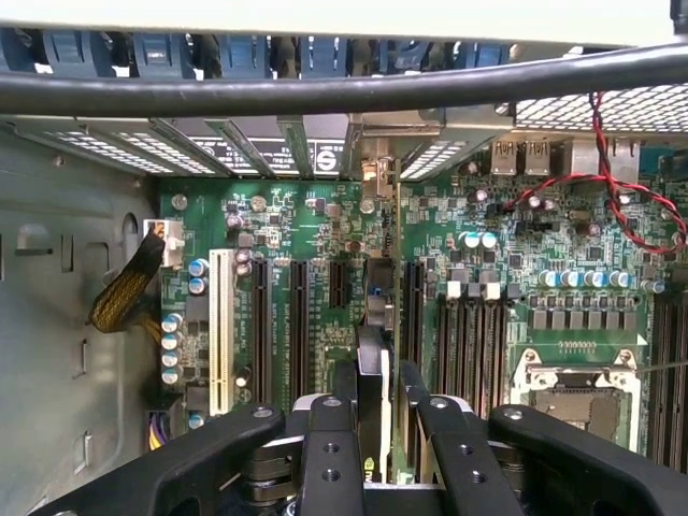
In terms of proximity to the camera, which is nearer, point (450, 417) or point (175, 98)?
point (175, 98)

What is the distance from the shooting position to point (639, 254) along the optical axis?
236 mm

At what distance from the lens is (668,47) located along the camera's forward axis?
78mm

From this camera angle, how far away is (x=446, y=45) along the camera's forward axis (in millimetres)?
108

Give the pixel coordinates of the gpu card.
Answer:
(373, 344)

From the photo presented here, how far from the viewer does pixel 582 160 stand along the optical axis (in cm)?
20.4

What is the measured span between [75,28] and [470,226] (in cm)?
19.7

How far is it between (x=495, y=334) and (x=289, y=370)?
11.4 centimetres

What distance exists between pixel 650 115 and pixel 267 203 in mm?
178

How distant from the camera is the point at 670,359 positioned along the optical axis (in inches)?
9.36

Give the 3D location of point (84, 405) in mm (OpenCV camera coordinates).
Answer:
(-107, 59, 172)

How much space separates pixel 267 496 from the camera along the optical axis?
0.097 m

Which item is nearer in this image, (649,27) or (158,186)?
(649,27)

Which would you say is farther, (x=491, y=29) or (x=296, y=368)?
(x=296, y=368)

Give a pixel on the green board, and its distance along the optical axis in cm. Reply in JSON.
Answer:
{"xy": [300, 214], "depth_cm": 22.9}

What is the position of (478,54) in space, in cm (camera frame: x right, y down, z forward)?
(3.3, -5.1, 10.3)

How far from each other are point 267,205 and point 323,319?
69 millimetres

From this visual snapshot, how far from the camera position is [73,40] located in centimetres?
9.8

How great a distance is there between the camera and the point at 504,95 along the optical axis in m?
0.082
